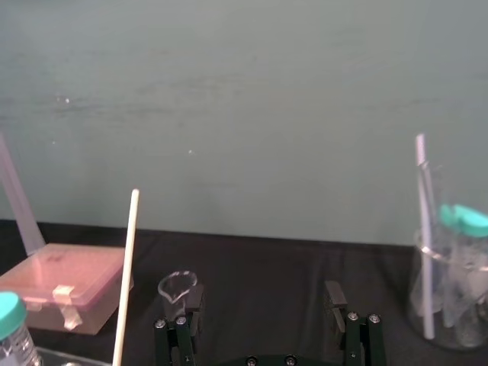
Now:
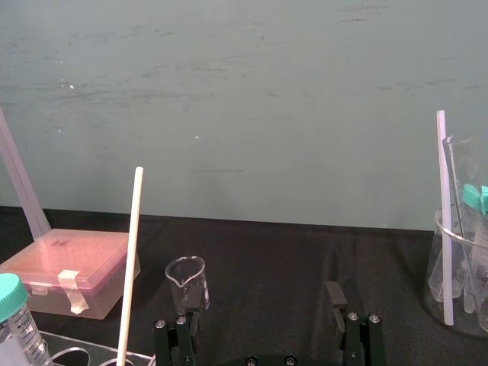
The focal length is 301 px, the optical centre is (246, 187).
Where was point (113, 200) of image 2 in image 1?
[107, 213]
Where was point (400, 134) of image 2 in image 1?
[387, 151]
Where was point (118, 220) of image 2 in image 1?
[112, 235]
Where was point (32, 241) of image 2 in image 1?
[26, 256]
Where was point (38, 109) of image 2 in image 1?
[33, 122]
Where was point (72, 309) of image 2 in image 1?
[66, 325]
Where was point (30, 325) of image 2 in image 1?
[28, 343]
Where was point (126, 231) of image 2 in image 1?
[122, 245]
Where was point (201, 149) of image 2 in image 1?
[195, 163]
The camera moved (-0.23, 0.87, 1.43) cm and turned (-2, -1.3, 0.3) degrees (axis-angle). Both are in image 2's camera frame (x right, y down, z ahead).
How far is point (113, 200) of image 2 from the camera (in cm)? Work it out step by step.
Match in image 1: (107, 213)
Lens distortion: small
Corrected for the turn = (107, 213) rotated by (2, 1.3, -0.3) degrees = (116, 203)
Shift in x = 116 - 113 = 3 px, too small to triangulate
Estimated depth ≈ 88.0 cm
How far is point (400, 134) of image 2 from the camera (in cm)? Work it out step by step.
Match in image 1: (387, 151)
Lens distortion: small
Corrected for the turn = (387, 151) rotated by (2, 1.3, -0.3) degrees = (396, 139)
Shift in y = 139 - 134 = 5 px, too small to triangulate
Estimated depth ≈ 62.4 cm
